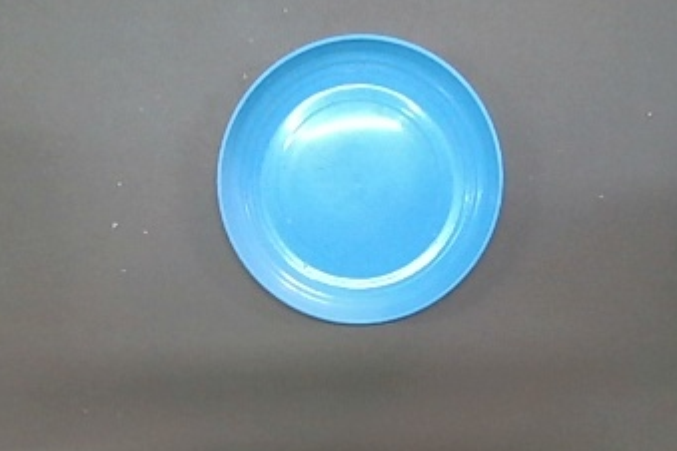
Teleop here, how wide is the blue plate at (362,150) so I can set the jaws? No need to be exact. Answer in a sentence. The width across the blue plate at (362,150) works out to 20 cm.
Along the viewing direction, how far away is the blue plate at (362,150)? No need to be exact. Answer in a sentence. The range from the camera to the blue plate at (362,150) is 55 cm.
